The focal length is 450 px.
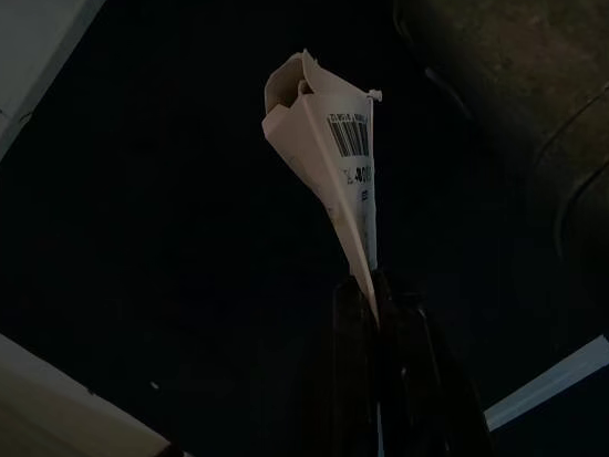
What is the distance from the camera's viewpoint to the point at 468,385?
7.3cm

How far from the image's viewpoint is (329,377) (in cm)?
7.4

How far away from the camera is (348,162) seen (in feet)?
0.34

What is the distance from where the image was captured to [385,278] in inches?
3.70

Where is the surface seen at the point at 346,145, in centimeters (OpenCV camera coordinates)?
(1.0, -1.9, 10.3)

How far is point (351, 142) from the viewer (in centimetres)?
10.4

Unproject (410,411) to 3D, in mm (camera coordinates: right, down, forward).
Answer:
(16, 28, 67)

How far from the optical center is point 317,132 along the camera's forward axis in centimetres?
10.0

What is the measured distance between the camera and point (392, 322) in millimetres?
81

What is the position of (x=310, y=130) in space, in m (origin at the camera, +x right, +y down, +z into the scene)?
(0.002, -0.022, 0.100)

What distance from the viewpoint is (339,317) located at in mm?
85

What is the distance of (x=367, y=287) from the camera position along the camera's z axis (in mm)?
95
